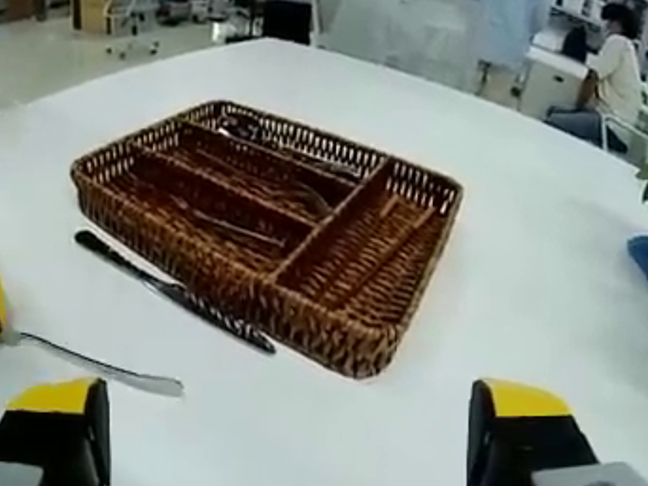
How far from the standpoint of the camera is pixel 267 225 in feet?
1.17

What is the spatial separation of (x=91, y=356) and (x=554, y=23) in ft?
16.97

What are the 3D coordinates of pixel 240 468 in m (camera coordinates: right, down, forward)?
(-0.047, 0.139, 0.212)

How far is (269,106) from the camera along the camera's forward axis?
64.8 centimetres

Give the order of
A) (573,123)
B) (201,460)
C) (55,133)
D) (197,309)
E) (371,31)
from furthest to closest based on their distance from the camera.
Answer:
(573,123) > (371,31) > (55,133) > (197,309) > (201,460)

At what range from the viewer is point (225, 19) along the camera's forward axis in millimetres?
4392

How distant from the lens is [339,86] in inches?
31.17

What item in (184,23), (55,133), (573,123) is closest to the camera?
(55,133)

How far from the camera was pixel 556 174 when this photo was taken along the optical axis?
24.58 inches

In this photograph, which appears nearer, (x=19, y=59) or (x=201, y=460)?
(x=201, y=460)

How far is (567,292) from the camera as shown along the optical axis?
38.2cm

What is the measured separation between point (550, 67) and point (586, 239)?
2272 mm

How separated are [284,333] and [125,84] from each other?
25.52 inches

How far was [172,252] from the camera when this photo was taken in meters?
0.30

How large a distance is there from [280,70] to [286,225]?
0.62 metres

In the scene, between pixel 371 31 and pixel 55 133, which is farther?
pixel 371 31

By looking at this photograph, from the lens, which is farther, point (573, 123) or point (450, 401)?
point (573, 123)

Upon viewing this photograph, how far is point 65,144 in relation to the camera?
1.518 feet

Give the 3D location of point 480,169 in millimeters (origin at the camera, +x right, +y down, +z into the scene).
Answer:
(247, -110, 582)

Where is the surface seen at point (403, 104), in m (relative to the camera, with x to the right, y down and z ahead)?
(0.164, -0.274, 0.760)

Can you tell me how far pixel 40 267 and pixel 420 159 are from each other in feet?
1.67

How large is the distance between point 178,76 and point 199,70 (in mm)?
60

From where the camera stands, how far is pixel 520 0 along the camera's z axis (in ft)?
5.55
